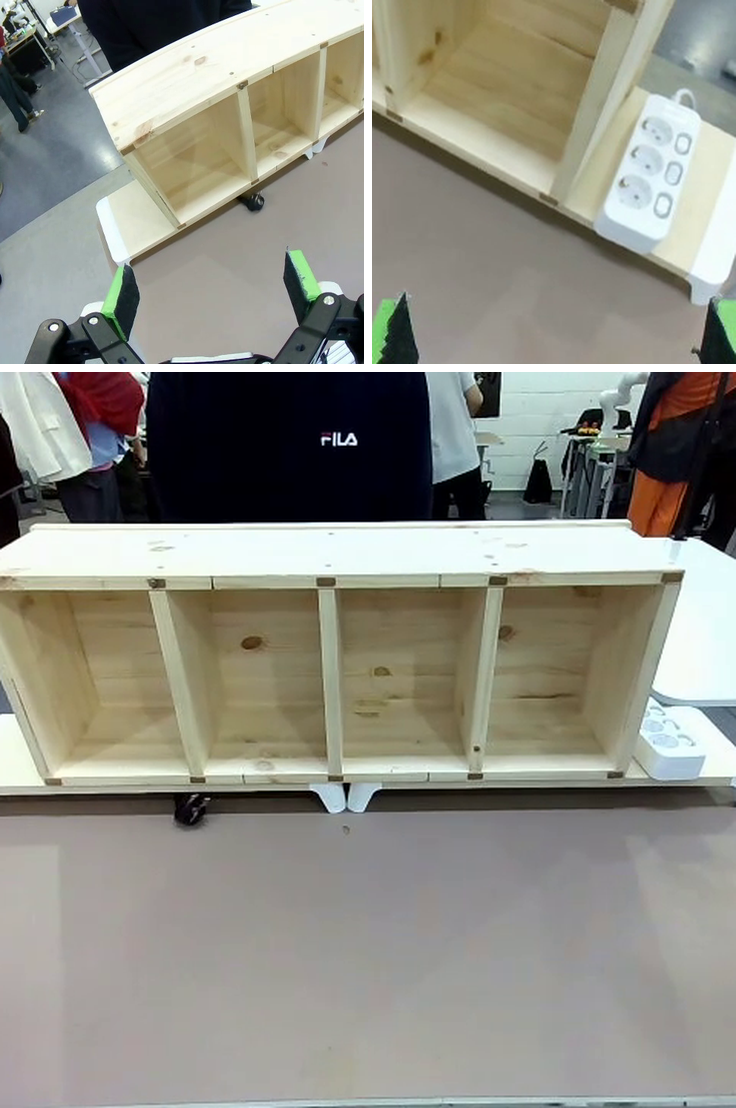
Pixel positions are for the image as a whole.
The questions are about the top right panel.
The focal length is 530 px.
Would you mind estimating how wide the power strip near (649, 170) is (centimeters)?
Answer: Approximately 6.9 centimeters
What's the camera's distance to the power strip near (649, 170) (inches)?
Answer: Approximately 21.4 inches
